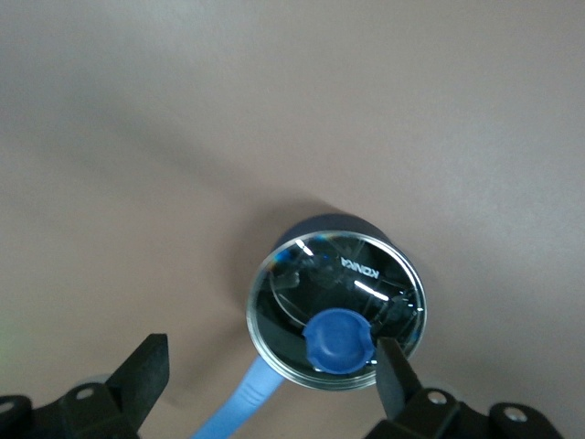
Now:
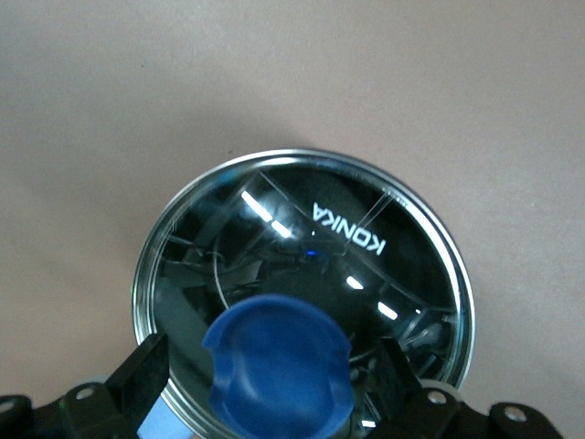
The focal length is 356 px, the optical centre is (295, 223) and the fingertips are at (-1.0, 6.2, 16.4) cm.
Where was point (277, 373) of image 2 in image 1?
[337, 343]
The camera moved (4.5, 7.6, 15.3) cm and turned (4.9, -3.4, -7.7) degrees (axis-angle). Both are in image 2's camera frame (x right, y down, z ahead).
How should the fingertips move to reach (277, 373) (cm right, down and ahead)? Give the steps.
Match in image 1: (337, 343)
Lens distortion: small
Corrected for the turn = (337, 343) rotated by (-4.9, 3.4, 7.7) degrees = (341, 385)
Shift in x = 341 - 277 = 64 px
Pixels from centre = 341 - 295 = 46 px
Depth = (focal length × move right - pixels from centre × move ahead) / shift = (356 × 4.5 - 46 × 15.3) / 64 = (1602 - 703.8) / 64 = 898.2 / 64 = 14.0 cm
Right of the camera = (x - centre x) × depth / focal length = (277 - 295) × 14.0 / 356 = -0.7 cm
Down from the camera = (y - centre y) × depth / focal length = (373 - 223) × 14.0 / 356 = 5.9 cm
Offset = (right, down, depth) - fingertips = (-0.7, 5.9, 14.0) - (-1.0, 6.2, 16.4) = (0.3, -0.3, -2.4) cm
Between the fingers? yes
